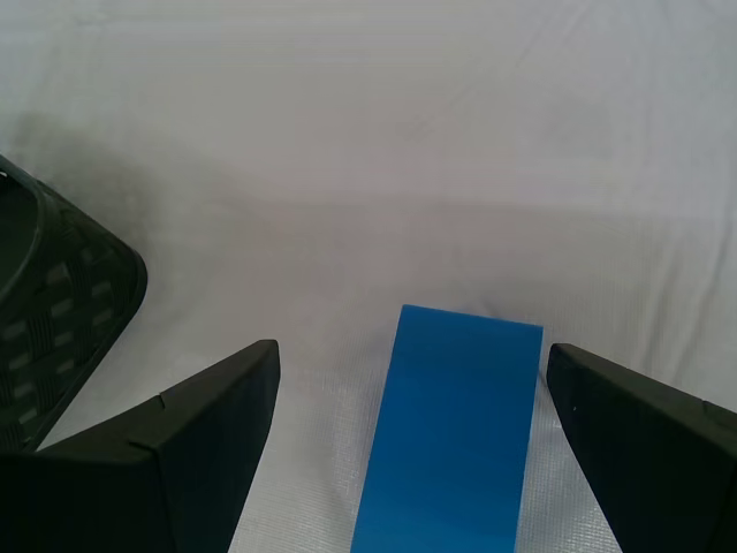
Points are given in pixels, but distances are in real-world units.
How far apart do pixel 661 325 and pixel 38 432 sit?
240 millimetres

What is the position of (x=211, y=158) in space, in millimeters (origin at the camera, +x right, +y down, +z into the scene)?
(-78, -57, 210)

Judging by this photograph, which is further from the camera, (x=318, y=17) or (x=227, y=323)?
(x=318, y=17)

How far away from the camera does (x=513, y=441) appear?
0.359 ft

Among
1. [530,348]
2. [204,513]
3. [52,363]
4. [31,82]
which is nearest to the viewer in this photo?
[204,513]

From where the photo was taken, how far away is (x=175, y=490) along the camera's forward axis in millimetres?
62

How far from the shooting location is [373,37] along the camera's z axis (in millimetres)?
206

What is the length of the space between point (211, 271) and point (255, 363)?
0.368ft

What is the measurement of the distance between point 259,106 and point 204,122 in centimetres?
3.0

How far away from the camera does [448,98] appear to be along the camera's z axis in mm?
187

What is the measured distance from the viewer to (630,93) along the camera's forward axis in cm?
16.8

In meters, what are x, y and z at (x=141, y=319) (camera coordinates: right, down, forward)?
(-0.101, 0.018, 0.191)

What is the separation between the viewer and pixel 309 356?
0.546 ft

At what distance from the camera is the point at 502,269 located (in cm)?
16.1

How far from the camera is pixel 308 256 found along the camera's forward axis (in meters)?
0.181

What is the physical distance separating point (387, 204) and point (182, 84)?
13.7cm

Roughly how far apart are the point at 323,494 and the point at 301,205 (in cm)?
11.2

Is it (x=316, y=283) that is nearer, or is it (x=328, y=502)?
(x=328, y=502)

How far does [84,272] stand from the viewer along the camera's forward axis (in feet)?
0.548

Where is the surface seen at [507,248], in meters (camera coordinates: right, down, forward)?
(0.048, -0.011, 0.163)

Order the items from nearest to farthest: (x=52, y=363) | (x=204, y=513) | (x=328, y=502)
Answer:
1. (x=204, y=513)
2. (x=328, y=502)
3. (x=52, y=363)

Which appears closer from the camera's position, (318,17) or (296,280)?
(296,280)

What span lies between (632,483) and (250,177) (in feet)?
0.588
